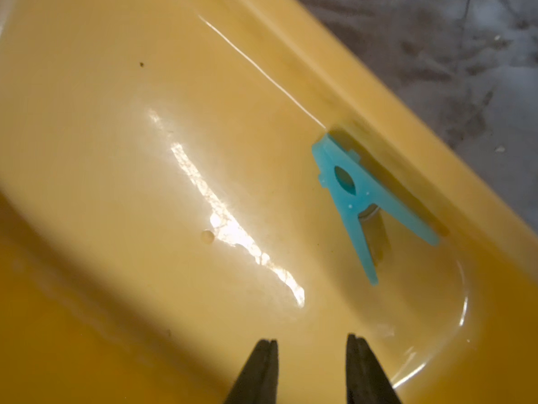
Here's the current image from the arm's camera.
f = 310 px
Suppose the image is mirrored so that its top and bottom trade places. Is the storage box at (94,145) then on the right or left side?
Left
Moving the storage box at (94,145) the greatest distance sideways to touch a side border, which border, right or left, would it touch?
Right
